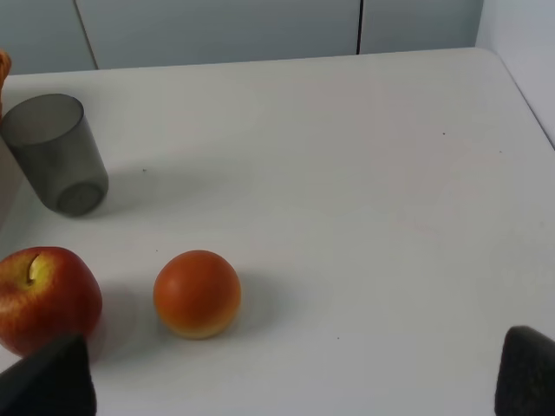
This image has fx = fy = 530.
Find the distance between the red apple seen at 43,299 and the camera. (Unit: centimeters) About 36.4 centimeters.
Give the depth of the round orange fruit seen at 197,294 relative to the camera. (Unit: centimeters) About 38.9 centimeters.
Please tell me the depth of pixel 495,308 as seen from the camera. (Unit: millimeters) About 433 millimeters.
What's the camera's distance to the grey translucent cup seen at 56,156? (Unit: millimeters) About 455 millimeters.
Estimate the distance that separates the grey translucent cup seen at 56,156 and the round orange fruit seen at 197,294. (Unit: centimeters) About 18.1 centimeters.
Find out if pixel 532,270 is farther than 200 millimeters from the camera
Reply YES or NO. YES.
